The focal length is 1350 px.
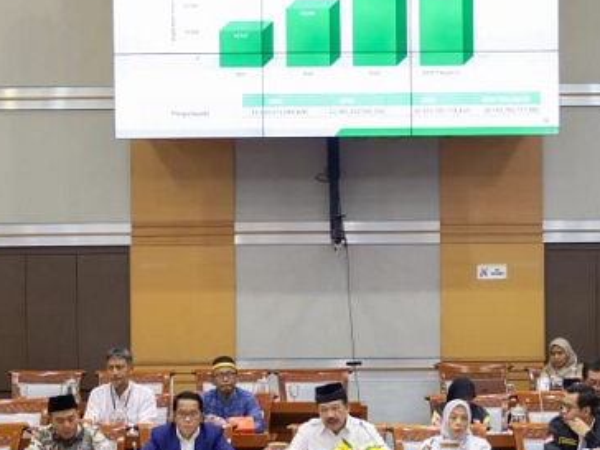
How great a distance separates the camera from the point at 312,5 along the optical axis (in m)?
12.8

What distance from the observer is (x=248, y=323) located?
1409 centimetres

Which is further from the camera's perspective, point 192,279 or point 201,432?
point 192,279

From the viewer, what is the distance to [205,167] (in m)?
14.1

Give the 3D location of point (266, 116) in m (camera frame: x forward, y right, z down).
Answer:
(12.89, -0.32, -1.03)

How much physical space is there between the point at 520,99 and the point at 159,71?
3.44m

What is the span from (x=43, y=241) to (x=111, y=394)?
10.2 feet

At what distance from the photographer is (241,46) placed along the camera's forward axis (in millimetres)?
12851

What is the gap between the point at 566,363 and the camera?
12.6m

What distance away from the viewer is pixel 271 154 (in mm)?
14118

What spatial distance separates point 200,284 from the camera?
46.2ft

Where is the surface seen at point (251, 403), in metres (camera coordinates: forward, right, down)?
(11.16, -0.40, 1.47)

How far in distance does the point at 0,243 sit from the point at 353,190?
3713mm

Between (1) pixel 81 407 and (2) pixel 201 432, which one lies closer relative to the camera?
(2) pixel 201 432

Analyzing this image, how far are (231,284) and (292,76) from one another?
2.45 metres

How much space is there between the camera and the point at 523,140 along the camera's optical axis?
14006 mm

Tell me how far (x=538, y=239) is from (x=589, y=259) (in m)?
0.60

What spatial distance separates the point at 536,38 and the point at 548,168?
1.83 metres

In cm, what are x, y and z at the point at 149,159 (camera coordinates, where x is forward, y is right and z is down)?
(1415, -156, -68)

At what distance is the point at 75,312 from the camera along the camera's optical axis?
46.4 ft

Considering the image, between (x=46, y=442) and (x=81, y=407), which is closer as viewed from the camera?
(x=46, y=442)
